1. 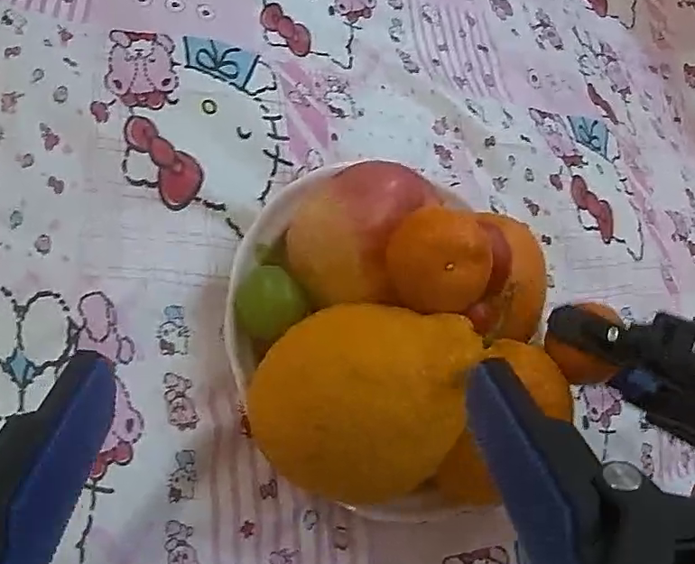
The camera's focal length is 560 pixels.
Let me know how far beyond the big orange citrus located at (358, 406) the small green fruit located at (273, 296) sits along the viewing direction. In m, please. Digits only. 0.051
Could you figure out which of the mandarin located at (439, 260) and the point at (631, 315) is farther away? point at (631, 315)
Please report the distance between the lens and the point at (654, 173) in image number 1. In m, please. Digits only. 0.499
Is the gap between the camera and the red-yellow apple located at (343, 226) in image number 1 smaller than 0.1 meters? No.
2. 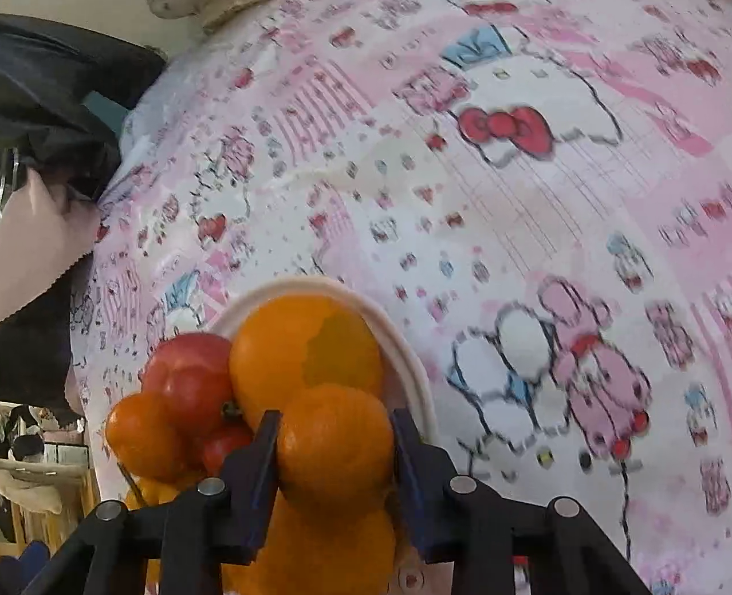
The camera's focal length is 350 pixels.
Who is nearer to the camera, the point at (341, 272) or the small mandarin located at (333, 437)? small mandarin located at (333, 437)
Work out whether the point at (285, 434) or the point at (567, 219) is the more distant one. point at (567, 219)
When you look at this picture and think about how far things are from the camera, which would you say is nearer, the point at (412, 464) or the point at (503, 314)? point at (412, 464)
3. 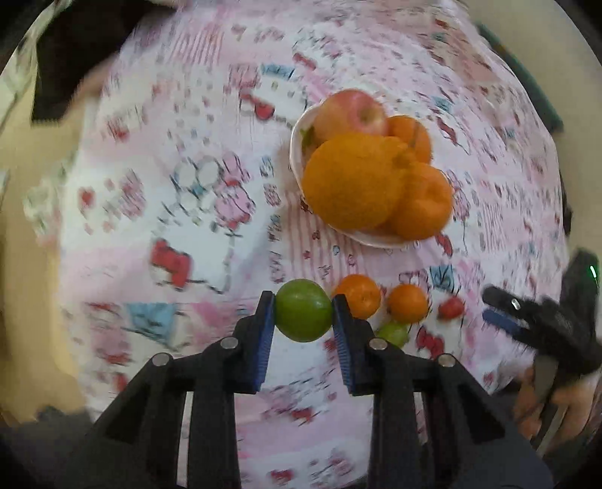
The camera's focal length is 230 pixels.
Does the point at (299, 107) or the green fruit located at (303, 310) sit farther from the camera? point at (299, 107)
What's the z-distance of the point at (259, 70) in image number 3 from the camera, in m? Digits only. 0.266
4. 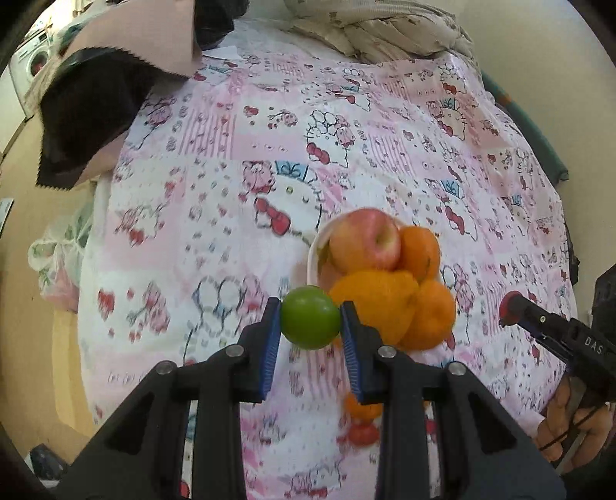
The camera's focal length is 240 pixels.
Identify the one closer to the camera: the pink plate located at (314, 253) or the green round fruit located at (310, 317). green round fruit
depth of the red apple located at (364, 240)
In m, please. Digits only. 0.240
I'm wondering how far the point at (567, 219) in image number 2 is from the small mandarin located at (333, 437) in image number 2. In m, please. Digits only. 0.141
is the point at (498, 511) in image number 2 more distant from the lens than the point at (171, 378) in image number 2 No.
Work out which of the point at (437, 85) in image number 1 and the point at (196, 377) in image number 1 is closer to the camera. point at (196, 377) in image number 1
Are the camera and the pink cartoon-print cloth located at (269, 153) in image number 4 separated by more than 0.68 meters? No.
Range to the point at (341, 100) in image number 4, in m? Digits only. 0.450
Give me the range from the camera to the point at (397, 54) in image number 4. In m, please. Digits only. 0.562
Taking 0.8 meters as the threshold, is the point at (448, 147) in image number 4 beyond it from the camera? No.
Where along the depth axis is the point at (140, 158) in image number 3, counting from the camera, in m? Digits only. 0.195
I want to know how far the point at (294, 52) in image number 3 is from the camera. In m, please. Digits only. 0.295
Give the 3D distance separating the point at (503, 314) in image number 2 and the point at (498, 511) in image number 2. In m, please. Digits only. 0.108
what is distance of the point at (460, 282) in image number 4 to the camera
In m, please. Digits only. 0.336
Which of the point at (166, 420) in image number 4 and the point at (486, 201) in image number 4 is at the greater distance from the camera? point at (486, 201) in image number 4
